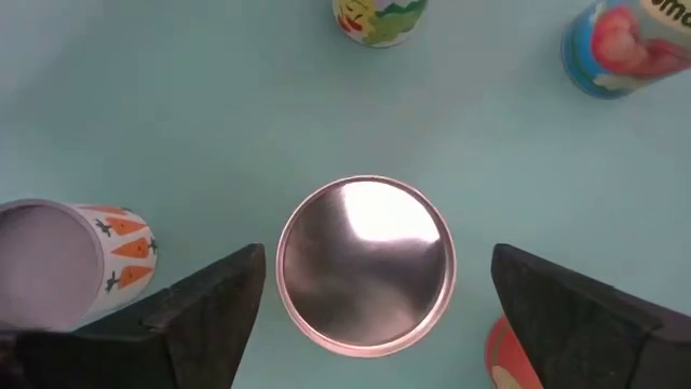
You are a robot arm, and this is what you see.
1. Sorting the carrot-labelled can located at (75, 265) and the red can located at (507, 357) by pixel x in descending order, which comes first, the carrot-labelled can located at (75, 265) or the red can located at (507, 357)?
the red can
2. If y coordinates were measured upward from the bottom edge of the photo, which of the red can located at (507, 357) or the carrot-labelled can located at (75, 265) would have the larger y?
the carrot-labelled can
3. If someone looked at this image through the back of the sheet, on which side of the red can located at (507, 357) would they see the carrot-labelled can located at (75, 265), right or left?
right
4. Using screen coordinates where y increases downward, is the dy needed to move a cursor from the red can located at (507, 357) to the carrot-labelled can located at (75, 265) negative or positive?
negative
